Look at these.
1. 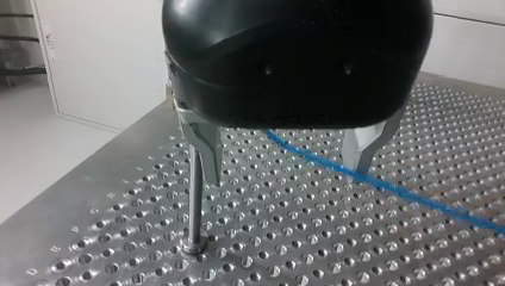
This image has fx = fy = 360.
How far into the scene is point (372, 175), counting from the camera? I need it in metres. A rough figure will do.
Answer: approximately 0.36 m
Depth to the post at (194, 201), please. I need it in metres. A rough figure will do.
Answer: approximately 0.24 m
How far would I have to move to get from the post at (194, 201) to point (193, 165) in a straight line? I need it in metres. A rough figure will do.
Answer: approximately 0.03 m
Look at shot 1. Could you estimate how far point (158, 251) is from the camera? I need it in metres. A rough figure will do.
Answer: approximately 0.26 m
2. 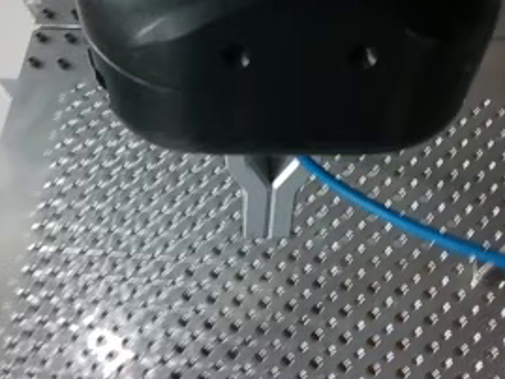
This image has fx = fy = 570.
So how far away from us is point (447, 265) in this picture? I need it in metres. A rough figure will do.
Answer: approximately 0.44 m
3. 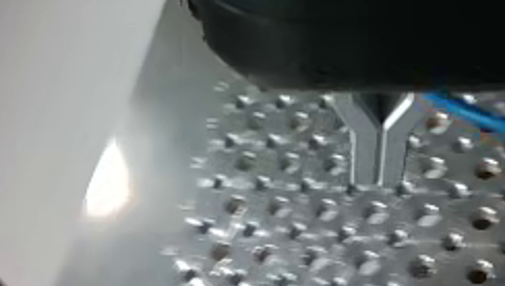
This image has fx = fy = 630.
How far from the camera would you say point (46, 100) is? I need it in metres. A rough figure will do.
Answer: approximately 0.34 m
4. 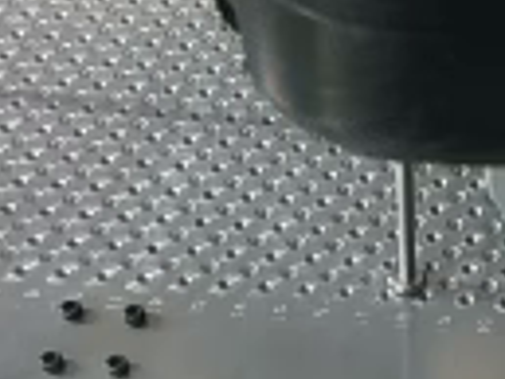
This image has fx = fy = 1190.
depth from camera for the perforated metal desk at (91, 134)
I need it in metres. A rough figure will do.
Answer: approximately 0.69 m
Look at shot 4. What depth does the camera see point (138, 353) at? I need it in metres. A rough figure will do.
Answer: approximately 0.58 m
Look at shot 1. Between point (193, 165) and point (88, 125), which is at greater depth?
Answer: point (88, 125)
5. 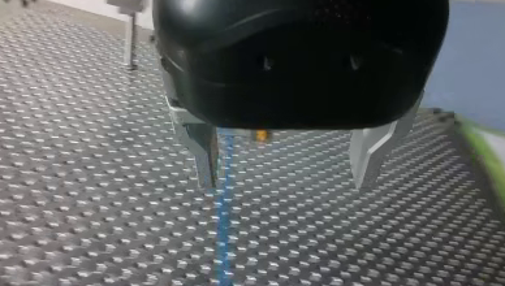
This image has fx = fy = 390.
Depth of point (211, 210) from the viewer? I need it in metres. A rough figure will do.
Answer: approximately 0.39 m
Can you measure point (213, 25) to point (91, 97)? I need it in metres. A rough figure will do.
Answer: approximately 0.47 m
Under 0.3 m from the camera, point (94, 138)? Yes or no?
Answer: no
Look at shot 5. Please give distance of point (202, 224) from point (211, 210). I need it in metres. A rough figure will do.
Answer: approximately 0.02 m
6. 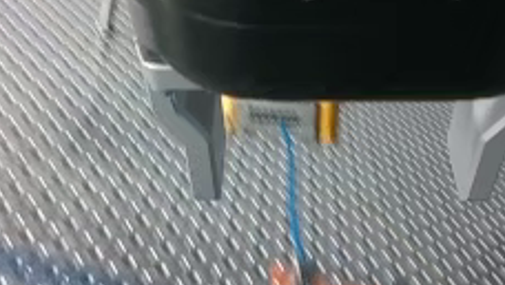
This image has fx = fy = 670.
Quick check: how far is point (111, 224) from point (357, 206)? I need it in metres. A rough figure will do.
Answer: approximately 0.20 m
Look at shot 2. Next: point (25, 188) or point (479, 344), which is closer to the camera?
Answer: point (479, 344)
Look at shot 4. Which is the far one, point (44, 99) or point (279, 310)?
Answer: point (44, 99)
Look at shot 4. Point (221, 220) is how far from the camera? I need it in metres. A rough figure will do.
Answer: approximately 0.63 m
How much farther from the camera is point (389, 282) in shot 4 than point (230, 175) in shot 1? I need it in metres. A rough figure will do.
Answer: 0.25 m
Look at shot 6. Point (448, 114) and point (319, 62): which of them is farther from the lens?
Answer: point (448, 114)
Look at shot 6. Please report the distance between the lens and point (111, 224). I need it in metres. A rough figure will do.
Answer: approximately 0.43 m
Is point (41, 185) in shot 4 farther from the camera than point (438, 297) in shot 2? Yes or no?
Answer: yes
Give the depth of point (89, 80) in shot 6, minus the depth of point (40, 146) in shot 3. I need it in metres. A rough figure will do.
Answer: 0.25 m
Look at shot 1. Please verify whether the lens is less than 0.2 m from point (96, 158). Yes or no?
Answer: no
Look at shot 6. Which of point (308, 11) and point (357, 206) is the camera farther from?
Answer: point (357, 206)
